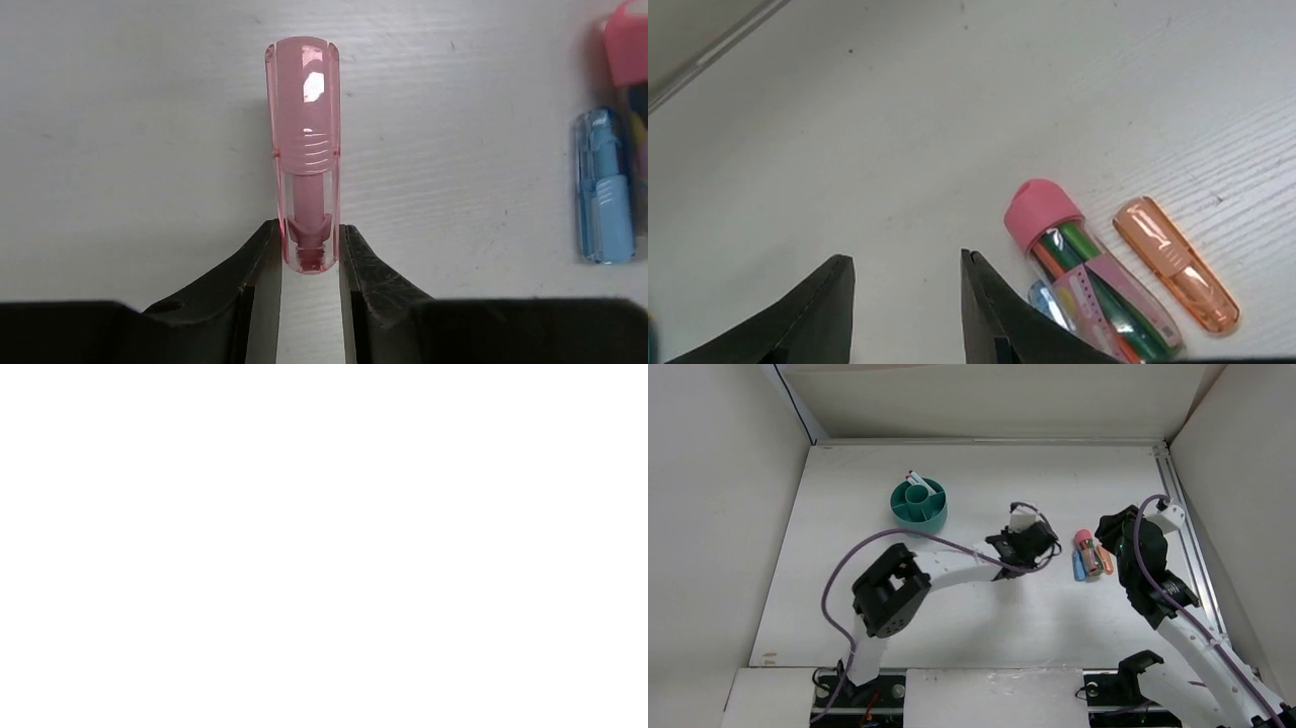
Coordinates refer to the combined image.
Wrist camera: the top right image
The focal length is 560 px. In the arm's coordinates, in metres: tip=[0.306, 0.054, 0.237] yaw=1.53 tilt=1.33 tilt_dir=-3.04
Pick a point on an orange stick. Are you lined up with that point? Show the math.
Orange stick: at (1175, 263)
Spot straight below the gripper: (1113, 356)
Gap right in the image ≈ 0.043 m
Gap up in the image ≈ 0.045 m
Image right, in the arm's axes = (cos(yaw), sin(yaw)) = (cos(1.53), sin(1.53)) = (0.041, 0.999)
Image up, in the arm's axes = (-sin(yaw), cos(yaw)) = (-0.999, 0.041)
Move = gap right × image right + gap up × image up = 0.043 × (0.041, 0.999) + 0.045 × (-0.999, 0.041) = (-0.043, 0.045) m
New position = tip + move = (0.306, 0.054) + (-0.043, 0.045) = (0.263, 0.099) m
Length of the move = √((-0.043)² + 0.045²) = 0.062 m
Lined up (within 0.02 m)? 0.062 ≥ 0.02, so no
